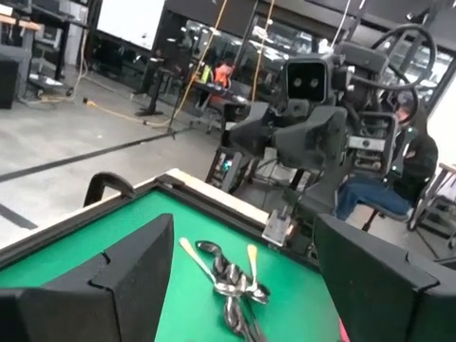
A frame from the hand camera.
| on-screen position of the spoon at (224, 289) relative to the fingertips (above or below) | below |
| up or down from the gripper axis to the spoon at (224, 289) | down |
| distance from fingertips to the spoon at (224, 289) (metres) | 0.413 |
